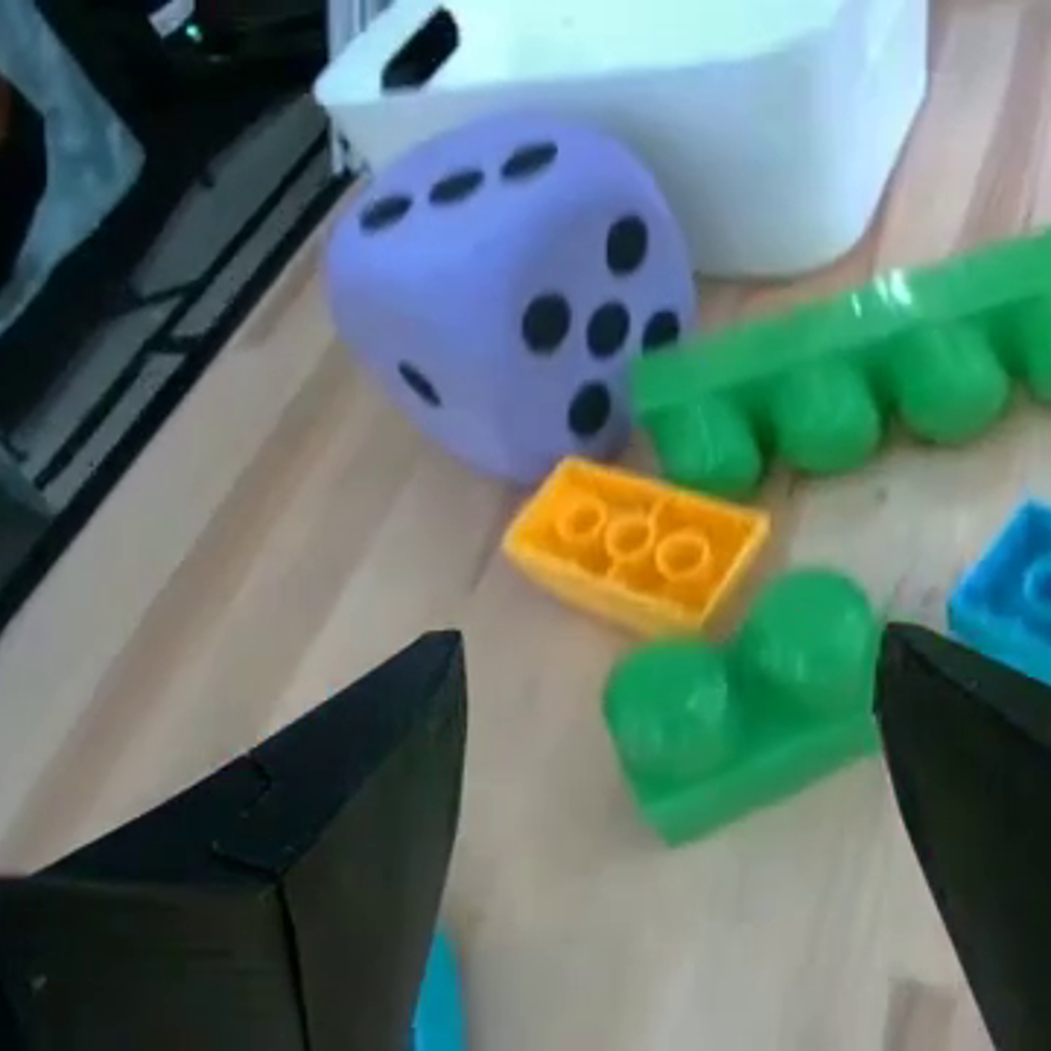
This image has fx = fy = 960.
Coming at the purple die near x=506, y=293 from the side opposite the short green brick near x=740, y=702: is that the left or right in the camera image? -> left
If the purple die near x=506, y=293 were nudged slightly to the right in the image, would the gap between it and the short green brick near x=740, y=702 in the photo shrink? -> yes
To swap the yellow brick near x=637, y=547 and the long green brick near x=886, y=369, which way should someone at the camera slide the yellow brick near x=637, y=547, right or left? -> right
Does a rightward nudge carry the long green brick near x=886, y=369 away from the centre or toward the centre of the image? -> away from the centre
